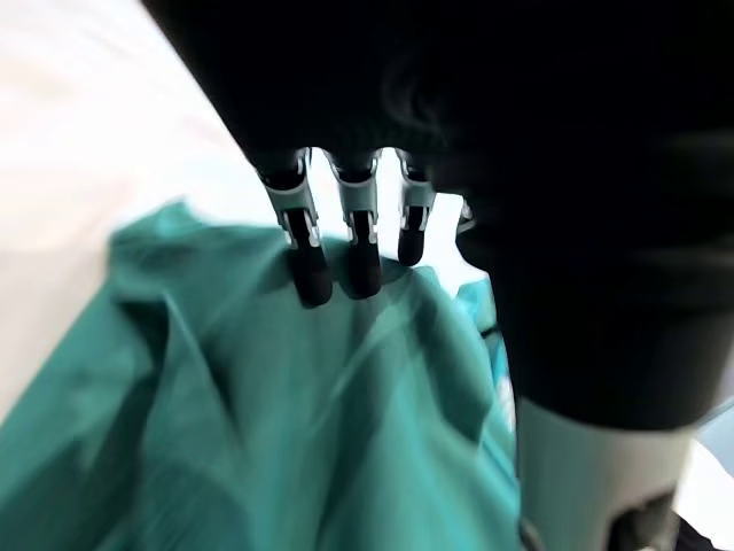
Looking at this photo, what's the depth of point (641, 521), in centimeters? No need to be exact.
The depth of point (641, 521) is 9cm.
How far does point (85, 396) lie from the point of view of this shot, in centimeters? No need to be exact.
The distance between the lens and point (85, 396) is 18cm.
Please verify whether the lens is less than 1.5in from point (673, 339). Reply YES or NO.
NO
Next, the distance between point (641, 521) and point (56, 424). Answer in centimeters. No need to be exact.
The Euclidean distance from point (641, 521) to point (56, 424) measures 24cm.
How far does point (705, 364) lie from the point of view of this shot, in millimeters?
Point (705, 364) is at a depth of 82mm.
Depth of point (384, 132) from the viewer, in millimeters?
The depth of point (384, 132) is 89mm.
